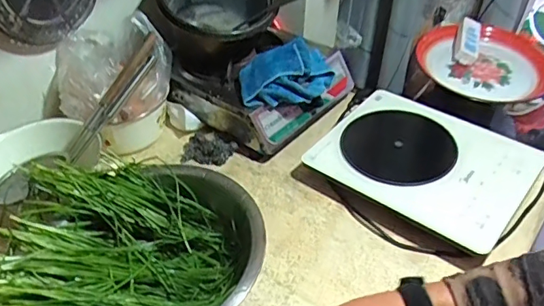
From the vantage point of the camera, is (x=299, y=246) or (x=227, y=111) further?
(x=227, y=111)

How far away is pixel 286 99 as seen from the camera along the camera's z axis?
36.94 inches

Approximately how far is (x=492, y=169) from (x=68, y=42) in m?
0.80

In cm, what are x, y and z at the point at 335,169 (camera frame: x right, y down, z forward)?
(11.0, 2.9, 87.6)

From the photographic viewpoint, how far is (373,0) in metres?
1.15

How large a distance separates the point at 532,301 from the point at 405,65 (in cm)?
97.6

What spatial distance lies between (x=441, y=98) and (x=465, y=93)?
64 millimetres

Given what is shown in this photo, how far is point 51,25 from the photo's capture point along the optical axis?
35.38 inches

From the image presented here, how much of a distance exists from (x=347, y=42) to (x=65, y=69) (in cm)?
66.8

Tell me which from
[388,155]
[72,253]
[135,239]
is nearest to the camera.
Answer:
[72,253]

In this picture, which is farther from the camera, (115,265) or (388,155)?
(388,155)

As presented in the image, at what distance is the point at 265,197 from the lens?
905 mm

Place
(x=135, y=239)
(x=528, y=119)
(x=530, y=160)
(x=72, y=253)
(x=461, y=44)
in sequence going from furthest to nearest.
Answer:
(x=528, y=119)
(x=461, y=44)
(x=530, y=160)
(x=135, y=239)
(x=72, y=253)

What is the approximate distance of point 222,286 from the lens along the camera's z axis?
75.5cm

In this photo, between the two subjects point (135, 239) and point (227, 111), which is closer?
point (135, 239)

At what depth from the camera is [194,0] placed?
1067mm

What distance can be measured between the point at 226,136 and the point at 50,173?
35.7cm

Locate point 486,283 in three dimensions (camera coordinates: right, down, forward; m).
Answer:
(0.169, 0.103, 0.394)

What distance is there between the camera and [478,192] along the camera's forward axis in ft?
2.77

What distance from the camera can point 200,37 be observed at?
918 millimetres

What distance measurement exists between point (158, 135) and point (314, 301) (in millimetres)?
471

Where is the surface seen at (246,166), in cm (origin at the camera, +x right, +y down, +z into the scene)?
(-4.8, 2.6, 96.2)

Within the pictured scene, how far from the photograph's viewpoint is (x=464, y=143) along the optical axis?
901 millimetres
